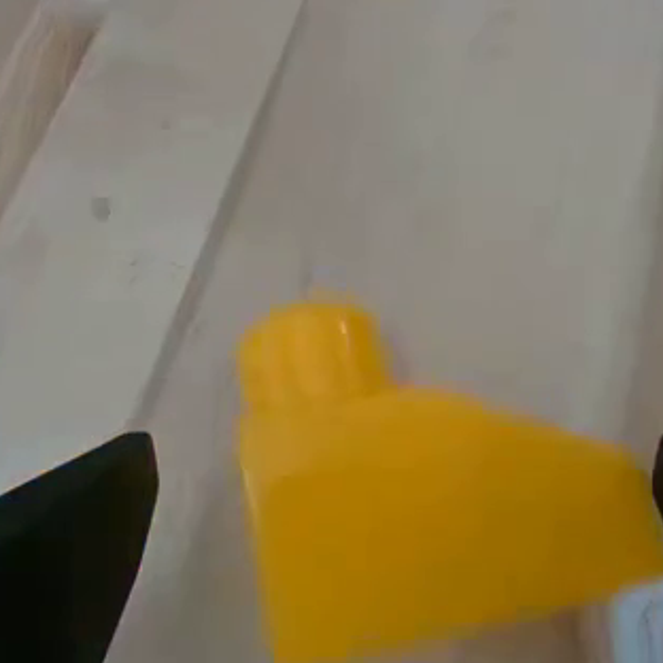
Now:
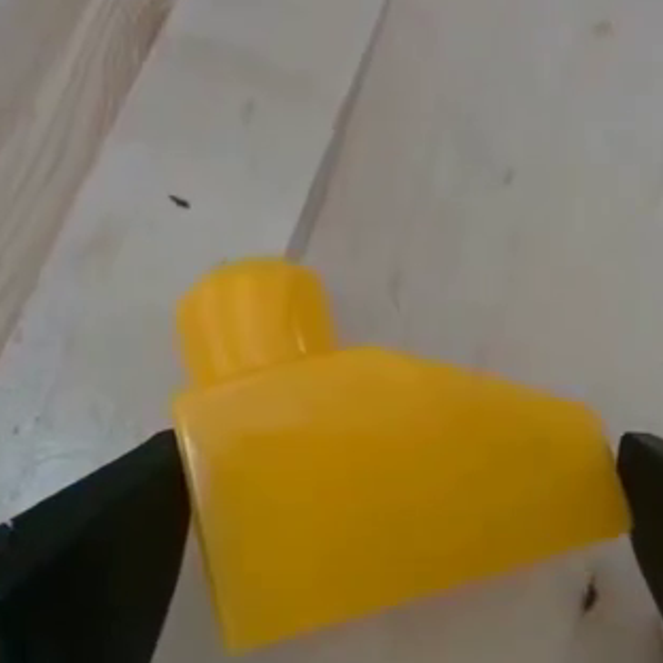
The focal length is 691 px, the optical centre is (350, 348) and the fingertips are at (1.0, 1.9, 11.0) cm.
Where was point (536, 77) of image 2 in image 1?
[441, 80]
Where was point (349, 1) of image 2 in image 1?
[263, 20]
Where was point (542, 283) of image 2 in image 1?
[448, 273]
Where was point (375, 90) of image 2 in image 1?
[286, 100]
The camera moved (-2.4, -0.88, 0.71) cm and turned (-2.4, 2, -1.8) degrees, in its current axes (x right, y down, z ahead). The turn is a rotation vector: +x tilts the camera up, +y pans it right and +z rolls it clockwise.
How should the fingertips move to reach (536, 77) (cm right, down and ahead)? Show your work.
In image 1: (441, 80)
Lens distortion: small
Without the rotation = (441, 80) rotated by (2.4, -2, 1.8) degrees = (427, 50)
Shift in x = 427 - 536 = -109 px
Pixels from centre = 427 - 350 = 77 px
Depth = (focal length × move right - pixels from centre × move ahead) / shift = (691 × (-2.4) - 77 × 0.71) / (-109) = (-1658.4 - 54.67) / (-109) = -1713.07 / (-109) = 15.7 cm
Right of the camera = (x - centre x) × depth / focal length = (536 - 350) × 15.7 / 691 = 4.2 cm
Down from the camera = (y - centre y) × depth / focal length = (77 - 348) × 15.7 / 691 = -6.2 cm
From the fingertips = (right, down, depth) - fingertips = (4.2, -6.2, 15.7) - (1.0, 1.9, 11.0) = (3.2, -8.1, 4.7) cm
Between the fingers? no
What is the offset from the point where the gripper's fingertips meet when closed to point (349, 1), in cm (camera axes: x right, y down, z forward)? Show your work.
In image 1: (263, 20)
Lens distortion: small
Without the rotation = (263, 20) rotated by (2.4, -2, 1.8) degrees = (247, -21)
Shift in x = 247 - 349 = -102 px
Pixels from centre = 247 - 350 = -103 px
Depth = (focal length × move right - pixels from centre × move ahead) / shift = (691 × (-2.4) - (-103) × 0.71) / (-102) = (-1658.4 - (-73.13)) / (-102) = -1585.27 / (-102) = 15.5 cm
Right of the camera = (x - centre x) × depth / focal length = (349 - 350) × 15.5 / 691 = 0.0 cm
Down from the camera = (y - centre y) × depth / focal length = (1 - 348) × 15.5 / 691 = -7.8 cm
From the fingertips = (right, down, depth) - fingertips = (0.0, -7.8, 15.5) - (1.0, 1.9, 11.0) = (-1.0, -9.7, 4.5) cm
Between the fingers? no
